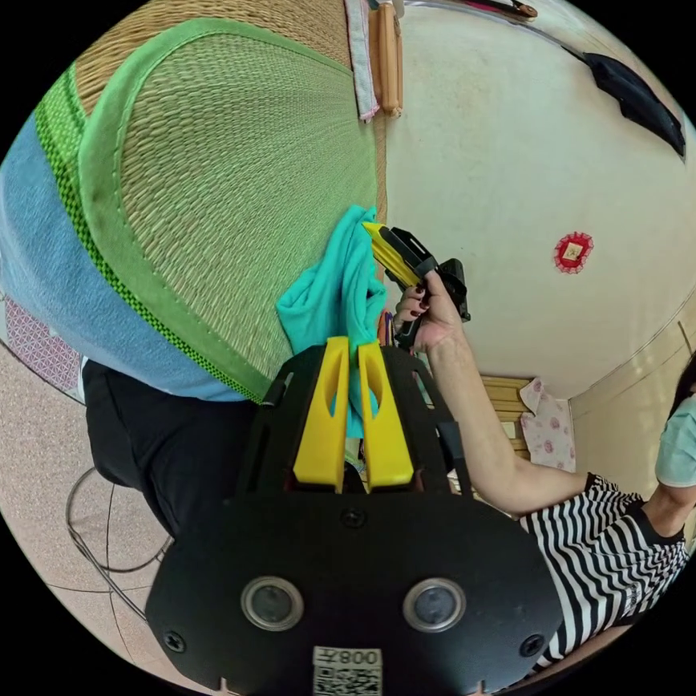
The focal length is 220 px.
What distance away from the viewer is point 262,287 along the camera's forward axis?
0.519ft

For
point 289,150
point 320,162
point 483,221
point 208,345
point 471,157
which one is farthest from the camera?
point 483,221

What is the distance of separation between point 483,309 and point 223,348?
1.682m

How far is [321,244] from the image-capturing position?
27.2cm

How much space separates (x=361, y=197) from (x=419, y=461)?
1.901ft

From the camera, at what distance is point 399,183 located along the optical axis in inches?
34.68

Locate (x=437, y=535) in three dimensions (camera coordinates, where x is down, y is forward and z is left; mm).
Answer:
(46, 41, -22)

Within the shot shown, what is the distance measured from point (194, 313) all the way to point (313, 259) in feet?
0.608

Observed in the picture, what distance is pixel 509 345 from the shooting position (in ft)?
5.504

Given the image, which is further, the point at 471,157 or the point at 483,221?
the point at 483,221

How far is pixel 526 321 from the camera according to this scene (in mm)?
1403

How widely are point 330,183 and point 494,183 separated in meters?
0.992

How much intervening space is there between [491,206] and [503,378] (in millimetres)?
1862

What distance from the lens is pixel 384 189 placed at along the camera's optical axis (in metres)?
0.852

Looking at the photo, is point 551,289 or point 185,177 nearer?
point 185,177

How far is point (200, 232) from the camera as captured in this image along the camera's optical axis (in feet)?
0.296

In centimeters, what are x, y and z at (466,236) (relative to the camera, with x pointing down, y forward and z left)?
(-59.4, 102.0, -62.8)

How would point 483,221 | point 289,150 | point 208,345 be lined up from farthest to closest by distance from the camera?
point 483,221
point 289,150
point 208,345

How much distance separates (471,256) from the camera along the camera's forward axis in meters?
1.111

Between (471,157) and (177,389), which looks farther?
(471,157)

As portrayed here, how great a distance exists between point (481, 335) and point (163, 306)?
196.7 centimetres

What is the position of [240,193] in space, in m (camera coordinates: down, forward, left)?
(-0.095, 0.111, 0.067)

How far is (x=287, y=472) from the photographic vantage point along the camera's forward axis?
6.3 centimetres
